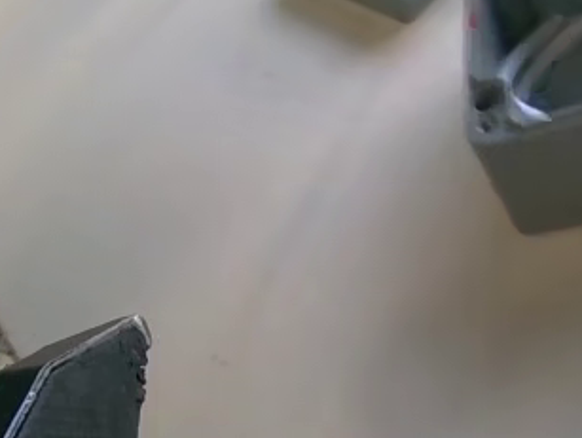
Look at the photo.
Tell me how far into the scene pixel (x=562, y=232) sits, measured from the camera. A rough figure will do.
20 centimetres, roughly.
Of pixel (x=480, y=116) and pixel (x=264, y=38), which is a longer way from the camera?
I'd go with pixel (x=264, y=38).
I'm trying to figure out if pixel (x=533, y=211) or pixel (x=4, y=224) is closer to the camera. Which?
Pixel (x=533, y=211).
